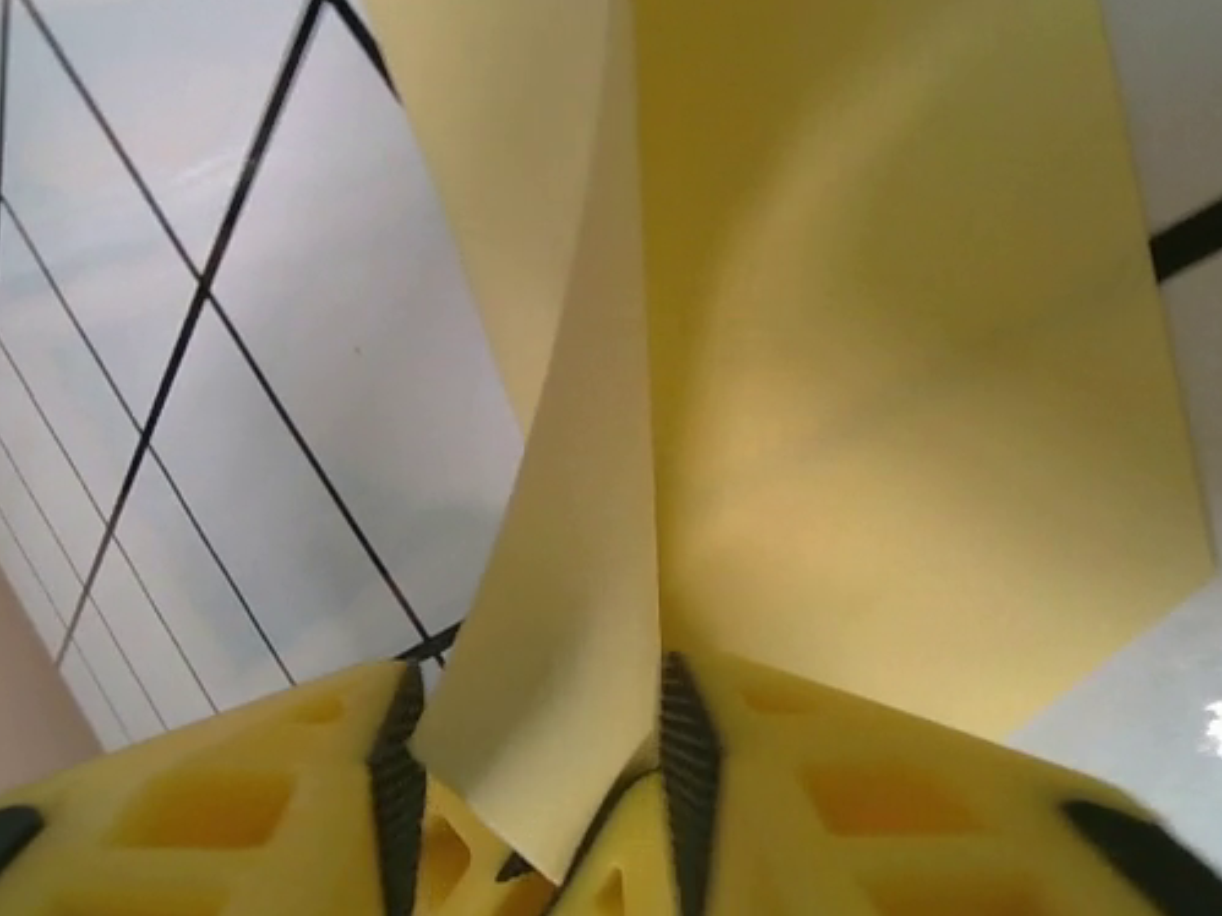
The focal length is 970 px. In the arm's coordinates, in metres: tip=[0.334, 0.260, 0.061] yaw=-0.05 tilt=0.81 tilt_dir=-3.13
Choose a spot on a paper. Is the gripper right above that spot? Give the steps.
Paper: pixel (924, 486)
Spot straight below the gripper: (815, 490)
Gap right in the picture ≈ 0.013 m
Gap up in the picture ≈ 0.007 m
Picture right, in the arm's axes = (cos(yaw), sin(yaw)) = (cos(-0.05), sin(-0.05)) = (0.999, -0.050)
Picture up, in the arm's axes = (-sin(yaw), cos(yaw)) = (0.050, 0.999)
Move = gap right · picture right + gap up · picture up = 0.013 · (0.999, -0.050) + 0.007 · (0.050, 0.999) = (0.013, 0.006) m
Target = tip + move = (0.334, 0.260) + (0.013, 0.006) = (0.347, 0.266) m
Distance to move = √(0.013² + 0.006²) = 0.014 m
Lined up (within 0.02 m)? 0.014 < 0.02, so yes
